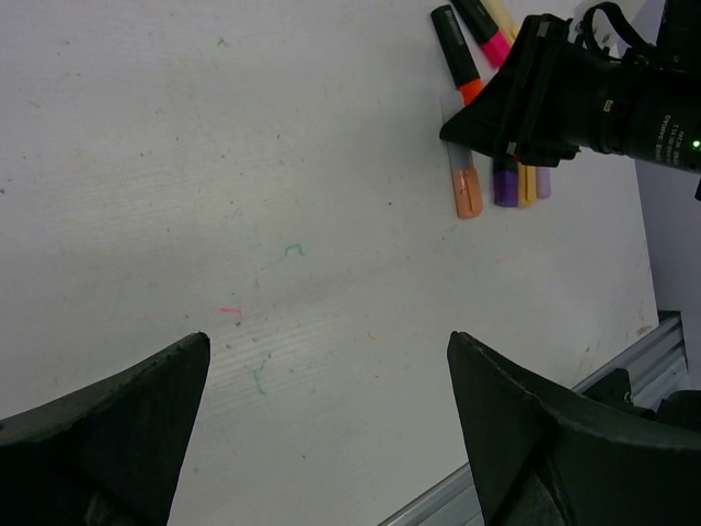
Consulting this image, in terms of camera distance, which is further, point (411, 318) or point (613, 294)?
point (613, 294)

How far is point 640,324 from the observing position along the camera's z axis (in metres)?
0.599

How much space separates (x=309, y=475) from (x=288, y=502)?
0.022 metres

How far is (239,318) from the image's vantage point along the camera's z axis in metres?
0.283

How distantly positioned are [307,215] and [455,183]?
0.159 meters

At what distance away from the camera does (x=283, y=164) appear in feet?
0.999

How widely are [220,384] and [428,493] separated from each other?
0.214 meters

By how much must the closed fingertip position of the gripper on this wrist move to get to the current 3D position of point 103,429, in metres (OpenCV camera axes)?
(-0.040, 0.007, -0.068)

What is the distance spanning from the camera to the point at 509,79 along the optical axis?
12.54 inches

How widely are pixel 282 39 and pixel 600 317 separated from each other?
1.606 ft

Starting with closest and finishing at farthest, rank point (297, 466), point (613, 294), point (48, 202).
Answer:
1. point (48, 202)
2. point (297, 466)
3. point (613, 294)

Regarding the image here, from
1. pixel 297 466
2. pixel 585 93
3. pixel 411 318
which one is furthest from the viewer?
pixel 411 318

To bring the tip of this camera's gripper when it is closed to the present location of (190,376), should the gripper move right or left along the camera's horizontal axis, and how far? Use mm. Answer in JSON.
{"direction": "left", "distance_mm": 42}

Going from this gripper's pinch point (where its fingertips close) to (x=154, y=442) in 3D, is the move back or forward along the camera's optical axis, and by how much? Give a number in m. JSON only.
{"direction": "back", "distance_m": 0.046}

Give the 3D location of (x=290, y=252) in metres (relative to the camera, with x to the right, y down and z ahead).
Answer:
(-0.048, -0.010, 0.306)

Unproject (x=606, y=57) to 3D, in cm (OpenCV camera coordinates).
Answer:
(17.2, -14.4, 29.2)

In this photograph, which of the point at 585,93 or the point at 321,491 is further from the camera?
the point at 321,491

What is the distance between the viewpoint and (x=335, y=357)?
0.323m

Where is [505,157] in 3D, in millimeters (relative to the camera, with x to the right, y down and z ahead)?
(114, -84, 329)

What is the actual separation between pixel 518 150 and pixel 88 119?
0.918 feet

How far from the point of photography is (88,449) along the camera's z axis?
0.248 ft

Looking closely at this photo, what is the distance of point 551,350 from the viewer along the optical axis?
47.8cm

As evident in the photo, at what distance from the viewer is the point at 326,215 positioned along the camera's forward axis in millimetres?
323

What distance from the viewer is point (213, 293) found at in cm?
27.4

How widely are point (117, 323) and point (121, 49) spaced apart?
16.1 cm

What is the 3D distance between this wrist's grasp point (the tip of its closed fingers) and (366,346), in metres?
0.195

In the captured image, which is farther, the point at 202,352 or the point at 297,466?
the point at 297,466
